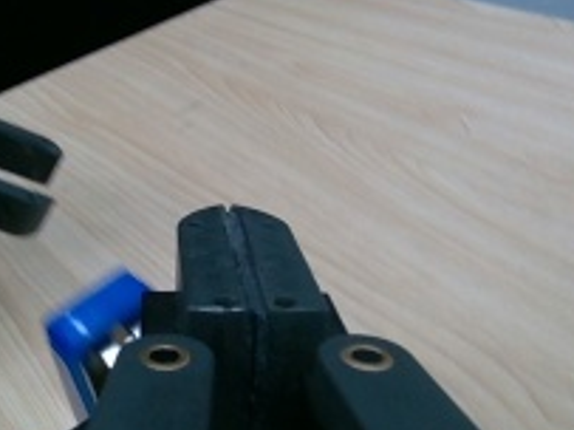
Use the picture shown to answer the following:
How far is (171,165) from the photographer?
1.313 feet

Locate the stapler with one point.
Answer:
[97, 312]

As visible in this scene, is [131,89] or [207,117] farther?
[131,89]

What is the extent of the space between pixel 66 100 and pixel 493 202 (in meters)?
0.324

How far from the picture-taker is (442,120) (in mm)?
429

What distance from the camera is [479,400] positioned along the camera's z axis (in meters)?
0.265

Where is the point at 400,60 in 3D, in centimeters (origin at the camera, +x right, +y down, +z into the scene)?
(8.3, -11.8, 49.5)

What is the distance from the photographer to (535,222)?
348 mm

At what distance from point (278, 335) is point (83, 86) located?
1.537ft

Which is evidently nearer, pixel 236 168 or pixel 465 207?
pixel 465 207

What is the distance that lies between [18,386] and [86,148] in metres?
0.200

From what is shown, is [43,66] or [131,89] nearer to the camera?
[131,89]

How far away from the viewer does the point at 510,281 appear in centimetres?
31.5

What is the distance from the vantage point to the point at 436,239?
0.339 metres

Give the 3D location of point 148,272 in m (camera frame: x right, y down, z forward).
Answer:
(-0.075, 0.031, 0.324)

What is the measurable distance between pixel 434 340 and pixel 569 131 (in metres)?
0.195

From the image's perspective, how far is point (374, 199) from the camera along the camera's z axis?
14.45 inches

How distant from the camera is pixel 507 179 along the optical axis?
1.236ft
